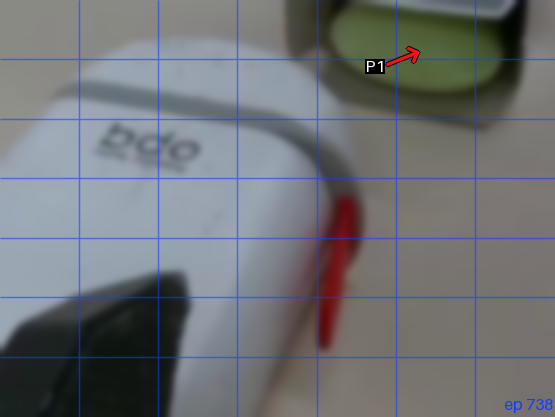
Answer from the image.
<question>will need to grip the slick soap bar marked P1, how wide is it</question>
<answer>In reality, the slick soap bar marked P1 is 2.3 centimeters wide.</answer>
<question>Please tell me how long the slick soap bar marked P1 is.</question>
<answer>The estimated length of the slick soap bar marked P1 is 5.0 centimeters.</answer>
